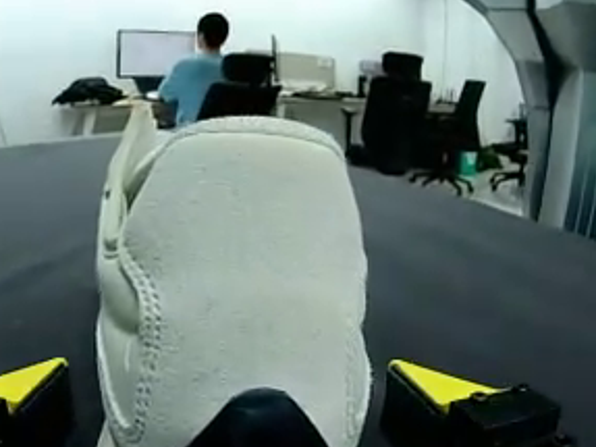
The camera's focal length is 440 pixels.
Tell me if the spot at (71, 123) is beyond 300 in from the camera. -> no
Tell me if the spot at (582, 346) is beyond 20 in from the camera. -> no
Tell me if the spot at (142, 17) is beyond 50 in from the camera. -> yes
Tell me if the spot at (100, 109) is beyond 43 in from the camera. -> yes
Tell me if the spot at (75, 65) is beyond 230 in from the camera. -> no
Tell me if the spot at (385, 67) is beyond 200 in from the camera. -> no
